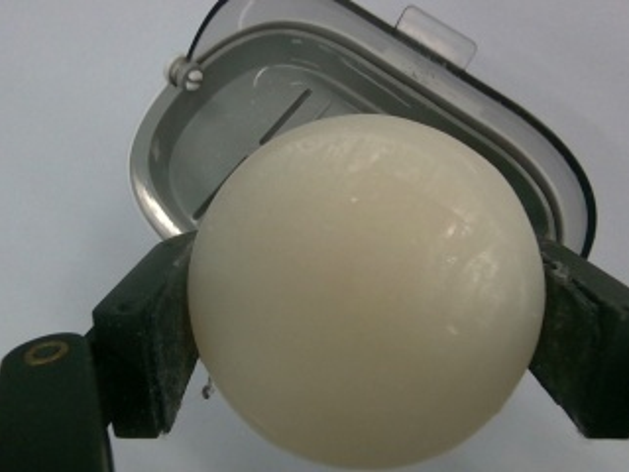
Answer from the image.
Need depth of the cream-white ball at (366, 290) from the camera.
About 71 millimetres.
depth from camera for the point at (356, 268)
That's 71 millimetres.
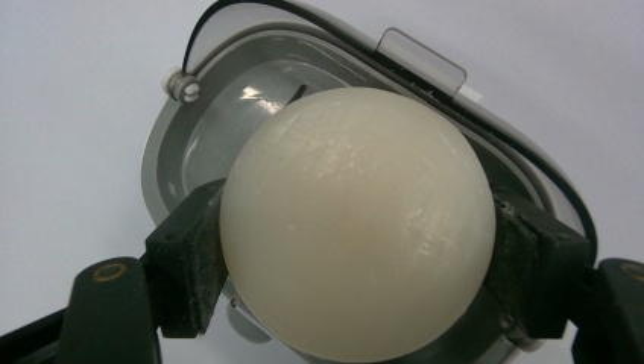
Need depth of the point at (107, 93) from the camera.
About 168 millimetres.
depth from camera for the point at (392, 20)
That's 144 millimetres.
